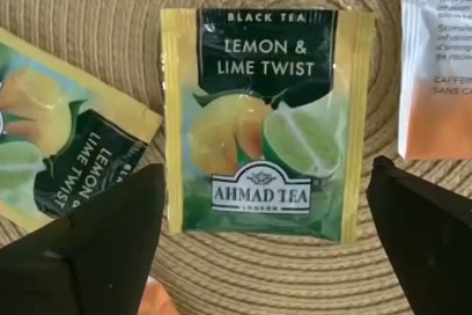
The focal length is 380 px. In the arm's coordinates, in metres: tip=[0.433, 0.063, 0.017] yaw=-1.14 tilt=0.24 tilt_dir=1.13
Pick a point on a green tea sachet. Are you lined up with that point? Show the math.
Green tea sachet: at (267, 67)
Going straight down, the gripper lands at: (279, 163)
Offset right in the image ~ -0.005 m
Offset up in the image ~ 0.033 m
Image right, in the arm's axes = (cos(yaw), sin(yaw)) = (cos(-1.14), sin(-1.14)) = (0.418, -0.909)
Image up, in the arm's axes = (-sin(yaw), cos(yaw)) = (0.909, 0.418)
Move = offset right * image right + offset up * image up = -0.005 * (0.418, -0.909) + 0.033 * (0.909, 0.418) = (0.028, 0.018) m
Goal = tip + move = (0.433, 0.063) + (0.028, 0.018) = (0.461, 0.081) m
Length of the move = sqrt(0.028**2 + 0.018**2) = 0.033 m
Lined up (within 0.02 m)? 0.033 >= 0.02, so no
